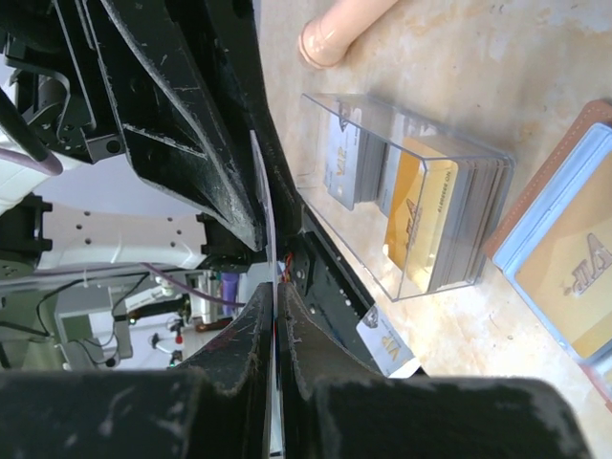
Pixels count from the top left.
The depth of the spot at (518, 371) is 25.5 cm.
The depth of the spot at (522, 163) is 23.7 cm.
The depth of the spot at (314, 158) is 53.5 cm.
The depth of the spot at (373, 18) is 34.5 cm.
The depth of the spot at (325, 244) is 53.0 cm.
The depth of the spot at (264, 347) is 9.0 cm.
